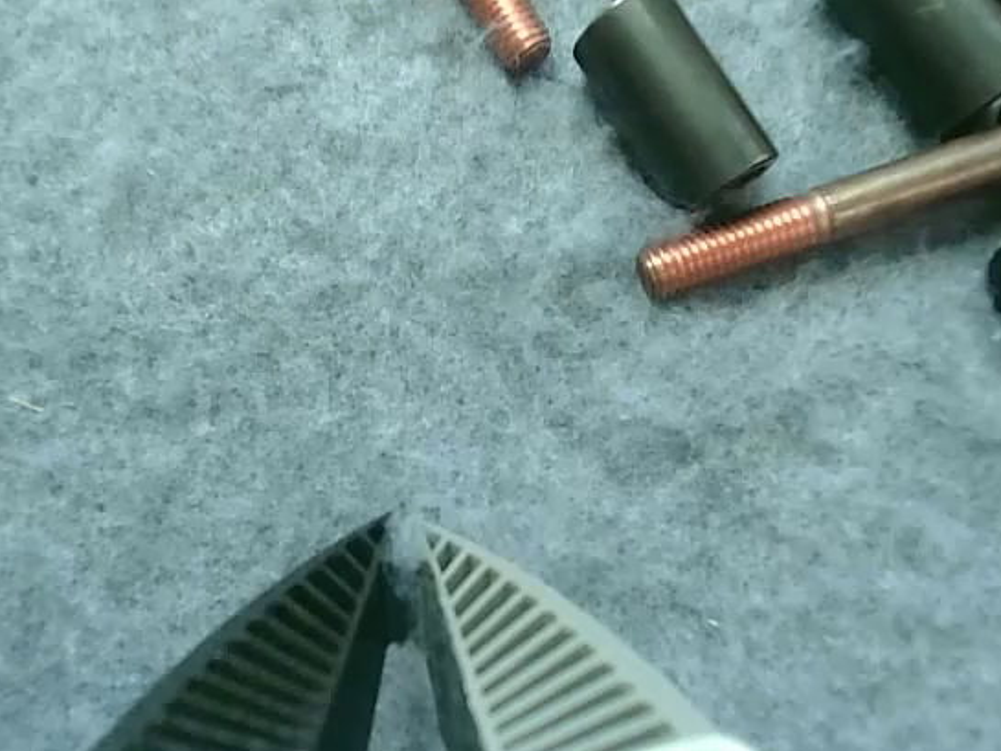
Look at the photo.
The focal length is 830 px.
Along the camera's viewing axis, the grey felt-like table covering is 14.3 centimeters out.
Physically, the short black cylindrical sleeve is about 3.5 centimeters in length.
